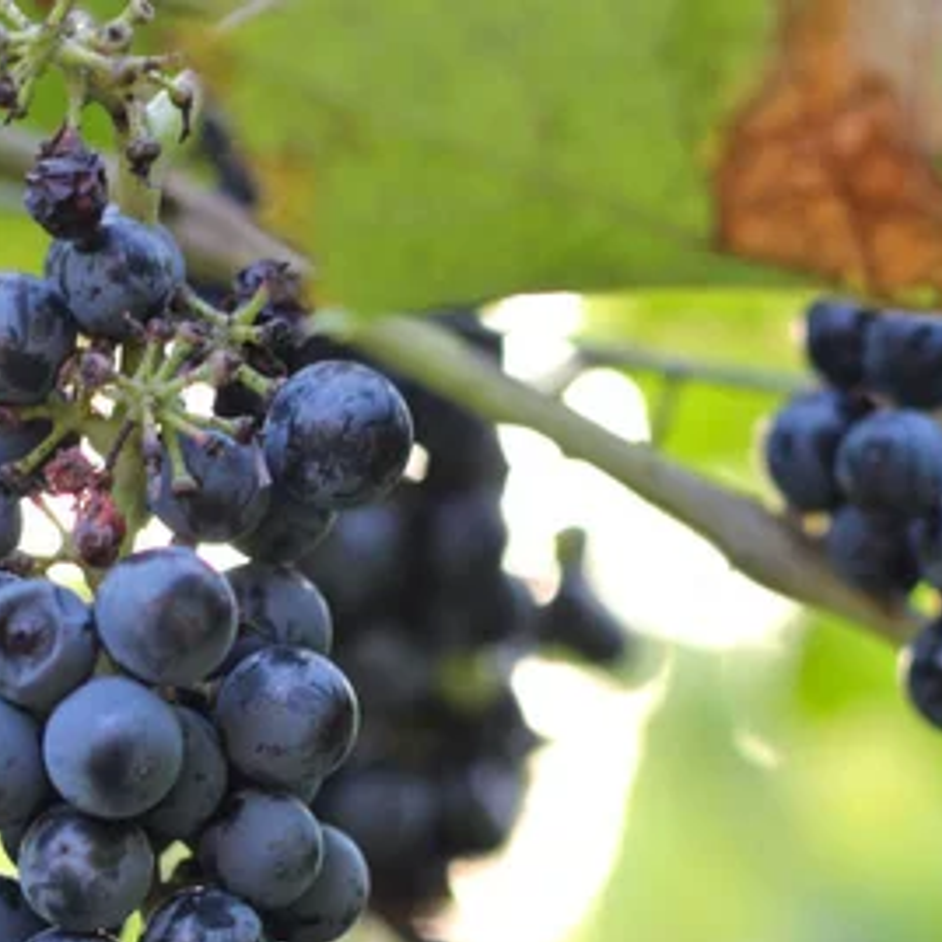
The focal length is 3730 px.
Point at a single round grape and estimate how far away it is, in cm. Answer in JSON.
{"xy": [285, 719], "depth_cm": 35.2}
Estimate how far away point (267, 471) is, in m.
0.36
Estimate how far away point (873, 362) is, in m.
0.44
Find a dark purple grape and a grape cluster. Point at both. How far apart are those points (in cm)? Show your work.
Dark purple grape: pixel (337, 435), depth ≈ 35.3 cm
Grape cluster: pixel (145, 737), depth ≈ 34.4 cm
Gap in the image plane ≈ 3.4 cm
Depth gap = 35.3 - 34.4 = 0.9 cm
Distance = √(gap in the image plane² + depth gap²) = √(3.4² + 0.9²) = 3.5 cm
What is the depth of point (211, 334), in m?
0.36
